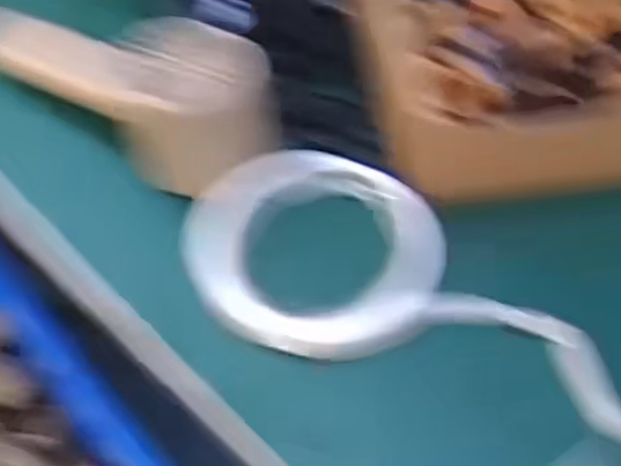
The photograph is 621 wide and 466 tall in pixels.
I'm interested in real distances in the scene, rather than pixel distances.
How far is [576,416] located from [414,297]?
7.9 cm

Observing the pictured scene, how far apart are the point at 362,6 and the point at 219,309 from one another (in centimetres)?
16.6

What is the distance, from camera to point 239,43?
34.1 cm

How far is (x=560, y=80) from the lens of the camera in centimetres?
37.9

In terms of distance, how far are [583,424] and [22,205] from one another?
267mm

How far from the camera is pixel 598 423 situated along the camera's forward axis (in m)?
0.290

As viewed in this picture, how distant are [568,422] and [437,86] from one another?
0.554 feet

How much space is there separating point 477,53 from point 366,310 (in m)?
0.140

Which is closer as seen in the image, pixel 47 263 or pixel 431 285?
pixel 431 285

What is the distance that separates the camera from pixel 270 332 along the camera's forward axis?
0.323 m

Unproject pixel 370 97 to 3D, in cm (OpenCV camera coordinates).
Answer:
(3.0, -6.8, 39.2)

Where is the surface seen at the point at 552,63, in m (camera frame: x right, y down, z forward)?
(0.121, -0.085, 0.379)

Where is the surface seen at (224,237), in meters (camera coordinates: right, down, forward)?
(-0.036, 0.002, 0.337)

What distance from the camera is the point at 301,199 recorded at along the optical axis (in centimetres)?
36.3

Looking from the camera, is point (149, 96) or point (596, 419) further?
point (149, 96)

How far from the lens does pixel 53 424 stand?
0.912m

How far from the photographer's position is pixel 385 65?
15.05 inches

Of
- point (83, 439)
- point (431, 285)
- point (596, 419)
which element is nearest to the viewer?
point (596, 419)

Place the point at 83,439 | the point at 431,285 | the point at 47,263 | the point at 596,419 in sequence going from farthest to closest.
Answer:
the point at 83,439 → the point at 47,263 → the point at 431,285 → the point at 596,419

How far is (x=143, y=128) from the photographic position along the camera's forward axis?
1.166 ft

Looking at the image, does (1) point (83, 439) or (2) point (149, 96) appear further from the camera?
(1) point (83, 439)

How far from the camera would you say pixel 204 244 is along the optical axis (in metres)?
0.332
